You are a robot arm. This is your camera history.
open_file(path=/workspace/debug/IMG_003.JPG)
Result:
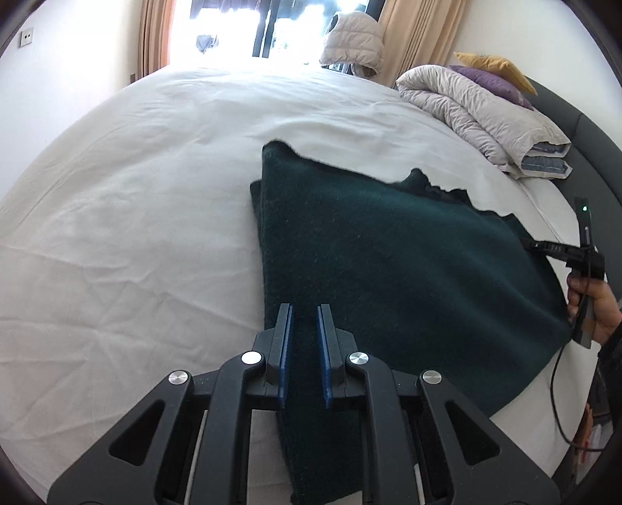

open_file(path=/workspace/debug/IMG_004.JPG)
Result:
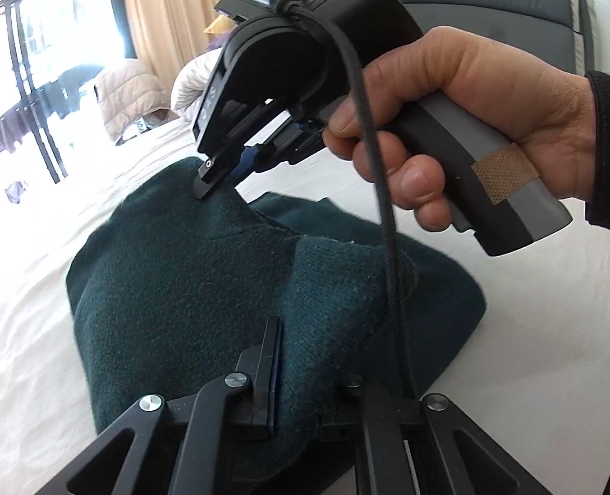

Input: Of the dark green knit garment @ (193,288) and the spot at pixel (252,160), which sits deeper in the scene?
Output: the spot at pixel (252,160)
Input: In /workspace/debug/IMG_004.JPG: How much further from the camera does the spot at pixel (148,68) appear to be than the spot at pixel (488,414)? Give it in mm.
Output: 1520 millimetres
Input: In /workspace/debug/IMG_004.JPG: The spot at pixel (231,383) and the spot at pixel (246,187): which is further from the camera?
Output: the spot at pixel (246,187)
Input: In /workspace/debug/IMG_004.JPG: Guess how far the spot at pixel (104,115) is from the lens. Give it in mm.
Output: 1481 millimetres
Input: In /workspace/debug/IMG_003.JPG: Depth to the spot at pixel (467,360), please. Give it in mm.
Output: 140 millimetres
